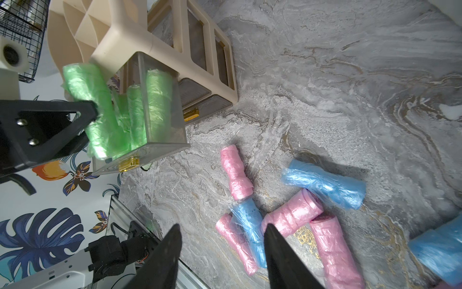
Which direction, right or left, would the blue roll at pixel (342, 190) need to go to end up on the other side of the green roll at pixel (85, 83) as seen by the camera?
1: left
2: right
1: left
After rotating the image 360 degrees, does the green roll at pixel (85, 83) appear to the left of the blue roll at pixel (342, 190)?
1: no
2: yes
2: yes
